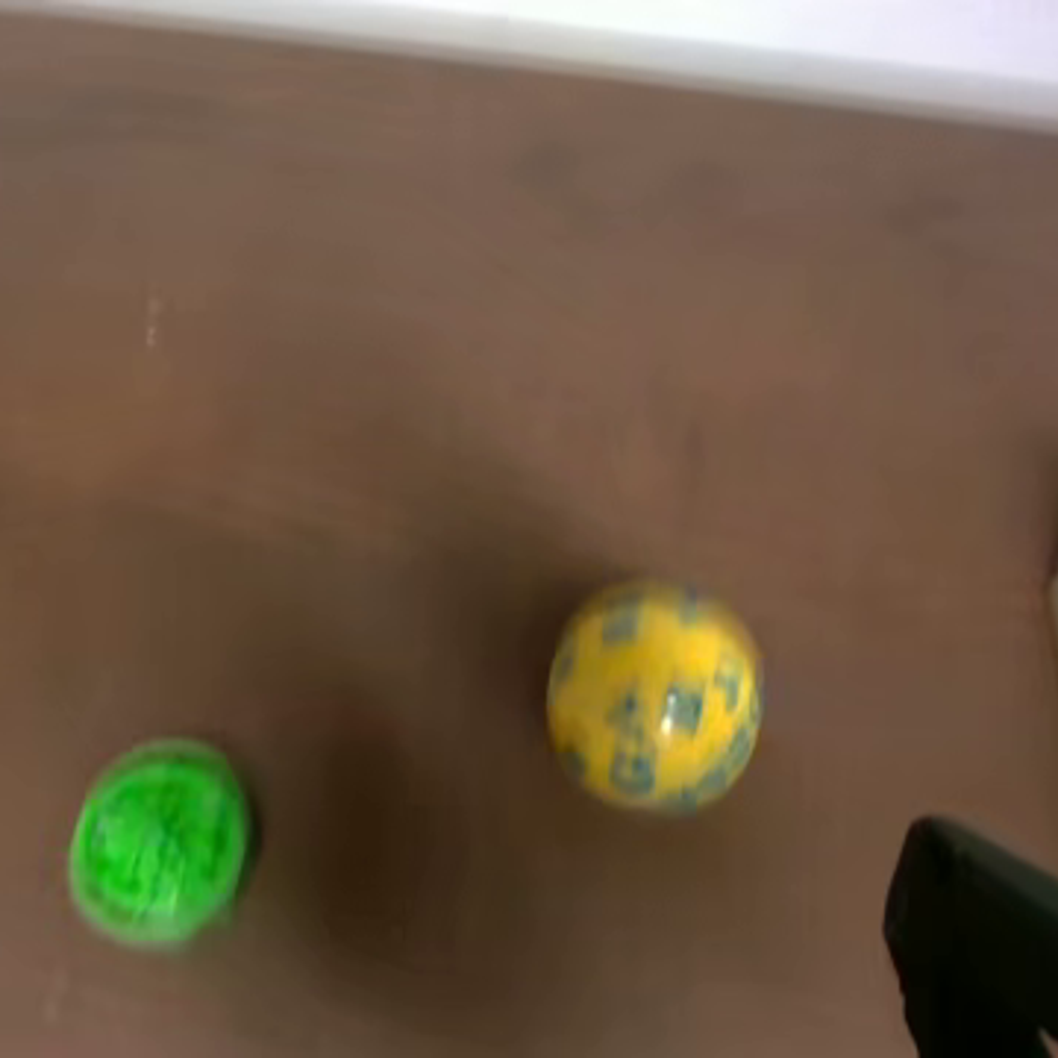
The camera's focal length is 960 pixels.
### Could a parallel gripper set to 11 centimetres close around the yellow lettered ball at column 653, row 700?
Yep

### Measure the straight-line distance from the yellow lettered ball at column 653, row 700 to the green disc at column 163, row 827. Reply in plain English.
It's about 14.9 centimetres.

### What distance separates the green disc at column 163, row 827 from the camera? Reply in plain English.
It's roughly 28.4 centimetres from the lens.

